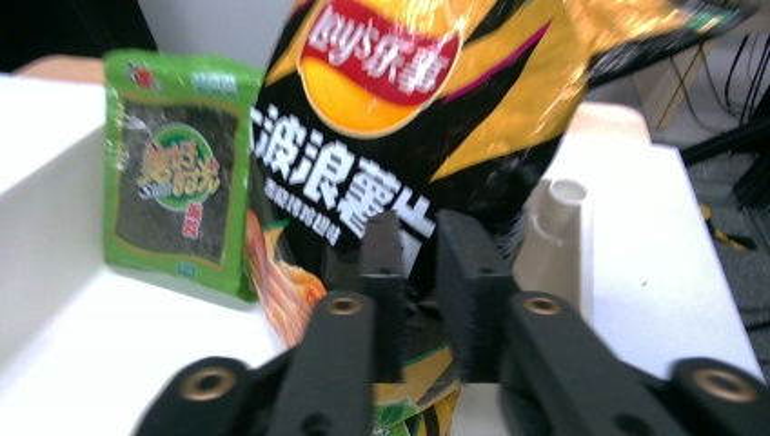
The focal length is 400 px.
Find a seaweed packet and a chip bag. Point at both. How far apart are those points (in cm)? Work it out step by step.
Seaweed packet: pixel (180, 97), depth ≈ 22.3 cm
Chip bag: pixel (424, 91), depth ≈ 10.7 cm
Difference in the image plane ≈ 13.1 cm
Depth difference = 22.3 - 10.7 = 11.6 cm
Total distance = sqrt(difference in the image plane^2 + depth difference^2) = sqrt(13.1^2 + 11.6^2) = 17.5 cm
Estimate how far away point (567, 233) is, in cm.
18.3
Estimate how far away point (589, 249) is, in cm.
16.0
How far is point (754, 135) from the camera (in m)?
0.960
